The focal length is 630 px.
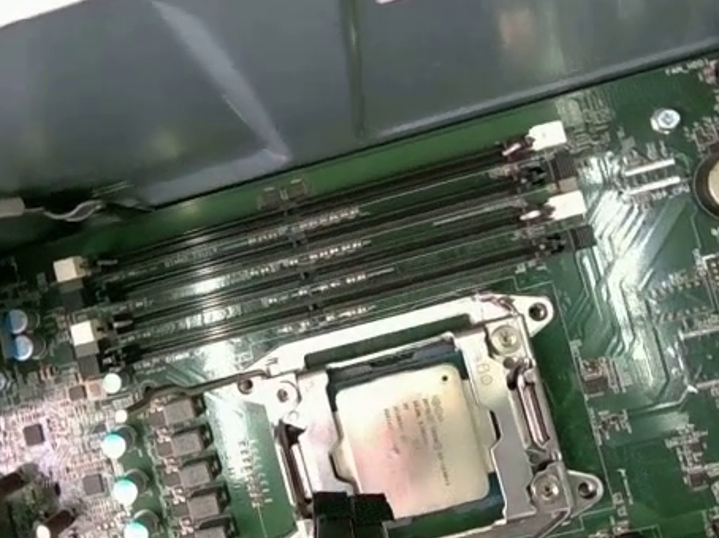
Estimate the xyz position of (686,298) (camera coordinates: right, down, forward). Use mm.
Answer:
(99, 9, 198)

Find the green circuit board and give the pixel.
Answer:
(684, 296)

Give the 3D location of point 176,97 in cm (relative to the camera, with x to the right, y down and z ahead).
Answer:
(-3.5, -3.3, 11.8)

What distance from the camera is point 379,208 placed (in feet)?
0.649

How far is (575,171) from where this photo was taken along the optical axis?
182mm

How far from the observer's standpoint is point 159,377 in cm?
20.1

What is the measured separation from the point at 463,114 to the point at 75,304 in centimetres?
13.2

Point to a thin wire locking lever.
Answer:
(186, 383)

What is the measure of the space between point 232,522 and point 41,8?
0.597 ft

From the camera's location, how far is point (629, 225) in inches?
7.80

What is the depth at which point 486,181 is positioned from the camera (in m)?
0.196

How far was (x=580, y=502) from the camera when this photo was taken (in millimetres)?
197

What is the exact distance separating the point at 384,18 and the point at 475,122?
9.9cm

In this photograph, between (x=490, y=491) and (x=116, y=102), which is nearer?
(x=116, y=102)

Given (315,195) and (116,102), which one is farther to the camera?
(315,195)

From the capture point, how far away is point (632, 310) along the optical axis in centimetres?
19.8

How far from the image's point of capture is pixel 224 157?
0.575ft

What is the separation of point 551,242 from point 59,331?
6.33 inches

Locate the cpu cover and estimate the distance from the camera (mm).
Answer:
(312,397), 192 mm

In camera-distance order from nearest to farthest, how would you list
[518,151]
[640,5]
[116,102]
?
1. [116,102]
2. [640,5]
3. [518,151]
